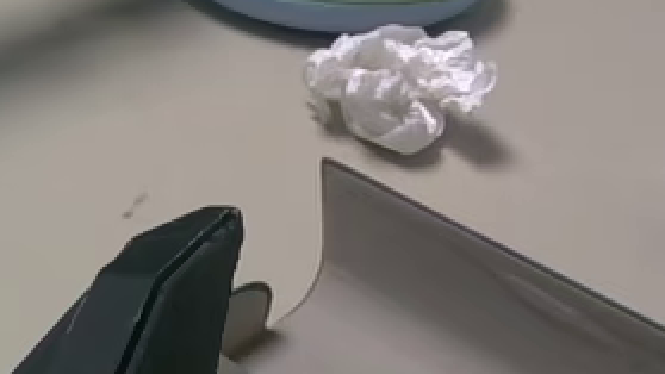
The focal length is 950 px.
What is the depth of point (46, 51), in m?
0.444
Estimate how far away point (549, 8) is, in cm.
57.2
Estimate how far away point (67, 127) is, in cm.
38.8
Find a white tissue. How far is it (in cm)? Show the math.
Pixel: (396, 82)
Edge pixels: (344, 120), (460, 33)
Span in pixels = sqrt((460 - 344)**2 + (120 - 33)**2) = 145 px
True span ~ 6.3 cm
Depth = focal length * true span / span in pixels = 950 * 6.3 / 145 = 41.3 cm
